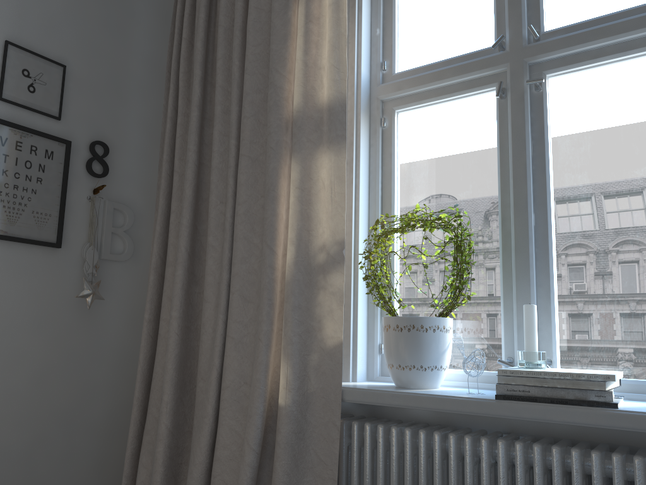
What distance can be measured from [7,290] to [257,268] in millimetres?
884

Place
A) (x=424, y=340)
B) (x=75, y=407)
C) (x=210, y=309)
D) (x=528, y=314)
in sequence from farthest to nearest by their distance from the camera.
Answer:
(x=75, y=407), (x=210, y=309), (x=424, y=340), (x=528, y=314)

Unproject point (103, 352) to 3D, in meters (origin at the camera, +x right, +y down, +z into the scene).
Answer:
(-0.87, 0.39, 2.22)

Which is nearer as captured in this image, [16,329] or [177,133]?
[16,329]

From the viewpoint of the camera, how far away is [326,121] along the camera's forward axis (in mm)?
1764

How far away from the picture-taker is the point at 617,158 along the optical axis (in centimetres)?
159

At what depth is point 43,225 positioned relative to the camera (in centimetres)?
204

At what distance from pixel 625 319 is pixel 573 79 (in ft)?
2.39

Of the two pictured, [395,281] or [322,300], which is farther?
[395,281]

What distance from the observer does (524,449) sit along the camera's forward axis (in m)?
1.38

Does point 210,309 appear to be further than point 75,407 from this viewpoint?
No

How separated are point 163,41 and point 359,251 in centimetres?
145

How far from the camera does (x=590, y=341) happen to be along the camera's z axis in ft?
5.14

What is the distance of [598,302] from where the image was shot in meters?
1.57

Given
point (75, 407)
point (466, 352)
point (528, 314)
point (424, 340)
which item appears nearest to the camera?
point (528, 314)

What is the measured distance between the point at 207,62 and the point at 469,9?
99cm

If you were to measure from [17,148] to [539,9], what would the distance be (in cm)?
182

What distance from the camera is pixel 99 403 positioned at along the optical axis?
7.19 ft

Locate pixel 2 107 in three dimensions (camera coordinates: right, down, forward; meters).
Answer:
(-1.12, -0.51, 1.96)

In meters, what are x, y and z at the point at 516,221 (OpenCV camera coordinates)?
(0.58, -0.09, 1.68)

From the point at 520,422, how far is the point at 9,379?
5.44 ft

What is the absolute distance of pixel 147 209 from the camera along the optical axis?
2.44 m

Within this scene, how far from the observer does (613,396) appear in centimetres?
141
